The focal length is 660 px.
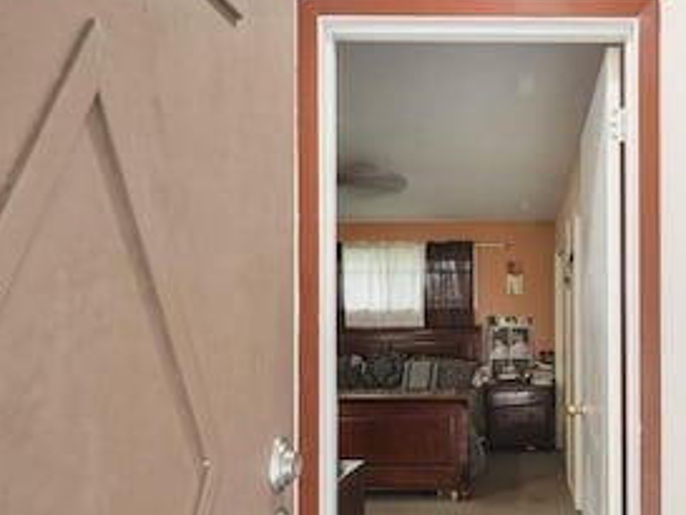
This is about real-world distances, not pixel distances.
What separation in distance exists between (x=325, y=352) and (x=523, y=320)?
5.57 meters

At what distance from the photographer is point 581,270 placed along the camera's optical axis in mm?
2861

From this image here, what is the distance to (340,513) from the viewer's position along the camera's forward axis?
2063mm

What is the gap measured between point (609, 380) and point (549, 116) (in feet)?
8.56

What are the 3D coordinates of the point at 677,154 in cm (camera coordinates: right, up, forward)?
(88, 28, 160)

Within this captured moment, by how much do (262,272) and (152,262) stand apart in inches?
10.7

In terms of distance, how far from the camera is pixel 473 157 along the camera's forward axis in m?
4.99

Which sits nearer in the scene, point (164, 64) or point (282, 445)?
point (164, 64)

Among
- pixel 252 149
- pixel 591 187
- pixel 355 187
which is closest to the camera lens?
pixel 252 149

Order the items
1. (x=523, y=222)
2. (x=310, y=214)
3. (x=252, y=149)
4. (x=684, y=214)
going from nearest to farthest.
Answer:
(x=252, y=149) → (x=684, y=214) → (x=310, y=214) → (x=523, y=222)

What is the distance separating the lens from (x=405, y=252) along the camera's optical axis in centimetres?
735

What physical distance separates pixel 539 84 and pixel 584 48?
50 cm

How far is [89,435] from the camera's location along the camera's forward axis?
2.08 feet

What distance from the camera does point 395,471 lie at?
15.1ft

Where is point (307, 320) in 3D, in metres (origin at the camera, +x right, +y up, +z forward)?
(-0.07, -0.17, 1.85)

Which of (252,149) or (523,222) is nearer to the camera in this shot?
(252,149)

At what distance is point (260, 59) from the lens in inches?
39.6

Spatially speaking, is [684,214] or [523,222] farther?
[523,222]

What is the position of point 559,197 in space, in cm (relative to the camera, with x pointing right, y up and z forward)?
(208, 59, 604)

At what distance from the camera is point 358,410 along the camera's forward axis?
4736 mm

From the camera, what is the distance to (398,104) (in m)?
3.98

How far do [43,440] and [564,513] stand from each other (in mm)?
4069

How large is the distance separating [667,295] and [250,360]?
1.17 m
